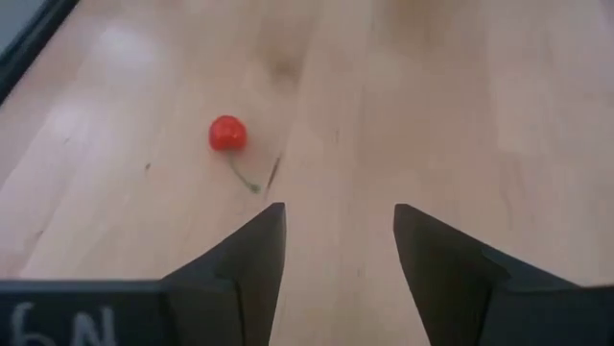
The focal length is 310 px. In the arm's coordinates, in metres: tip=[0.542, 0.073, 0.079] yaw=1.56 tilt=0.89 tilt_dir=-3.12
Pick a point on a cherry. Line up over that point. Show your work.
Cherry: pixel (227, 134)
Where the gripper would land: (330, 277)
Gap right in the image ≈ -0.065 m
Gap up in the image ≈ 0.088 m
Image right, in the arm's axes = (cos(yaw), sin(yaw)) = (cos(1.56), sin(1.56)) = (0.011, 1.000)
Image up, in the arm's axes = (-sin(yaw), cos(yaw)) = (-1.000, 0.011)
Move = gap right * image right + gap up * image up = -0.065 * (0.011, 1.000) + 0.088 * (-1.000, 0.011) = (-0.089, -0.064) m
Target = tip + move = (0.542, 0.073) + (-0.089, -0.064) = (0.453, 0.009) m
Length of the move = sqrt((-0.089)^2 + (-0.064)^2) = 0.110 m
Lined up to begin with (within 0.02 m)? 0.110 >= 0.02, so no
